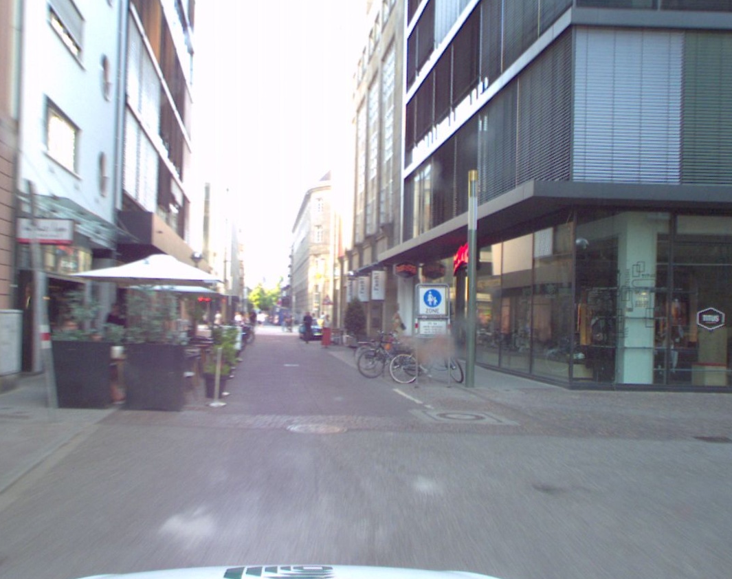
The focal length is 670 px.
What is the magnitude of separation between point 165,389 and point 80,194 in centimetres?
899

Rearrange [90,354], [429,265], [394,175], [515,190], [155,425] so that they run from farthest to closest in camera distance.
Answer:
[394,175], [429,265], [515,190], [90,354], [155,425]

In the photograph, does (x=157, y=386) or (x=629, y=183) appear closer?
(x=157, y=386)

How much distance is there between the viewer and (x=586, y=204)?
14650mm

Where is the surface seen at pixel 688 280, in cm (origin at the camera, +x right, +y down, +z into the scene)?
(1113, -25, 2576)

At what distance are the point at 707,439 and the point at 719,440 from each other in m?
0.17

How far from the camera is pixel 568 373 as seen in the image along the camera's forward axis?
14.7 metres

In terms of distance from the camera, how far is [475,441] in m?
8.41

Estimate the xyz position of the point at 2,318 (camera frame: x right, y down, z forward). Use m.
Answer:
(-6.20, 0.48, 10.49)

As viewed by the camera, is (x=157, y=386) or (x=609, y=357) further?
(x=609, y=357)

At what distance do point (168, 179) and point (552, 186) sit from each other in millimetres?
21567

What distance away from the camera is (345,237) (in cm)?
5271

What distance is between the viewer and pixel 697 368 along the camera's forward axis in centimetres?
1568

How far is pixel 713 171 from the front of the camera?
15.0 meters

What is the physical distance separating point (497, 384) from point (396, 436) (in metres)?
7.31

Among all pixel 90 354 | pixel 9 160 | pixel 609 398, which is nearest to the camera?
pixel 90 354

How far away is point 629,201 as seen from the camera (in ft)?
47.2

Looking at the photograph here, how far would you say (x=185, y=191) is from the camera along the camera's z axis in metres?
36.9

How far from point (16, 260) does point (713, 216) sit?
1410 cm

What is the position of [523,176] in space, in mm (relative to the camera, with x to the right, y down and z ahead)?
(3646, -2705, 17135)

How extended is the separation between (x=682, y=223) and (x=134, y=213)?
58.7 feet

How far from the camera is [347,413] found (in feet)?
34.1

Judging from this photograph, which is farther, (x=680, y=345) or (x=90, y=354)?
(x=680, y=345)
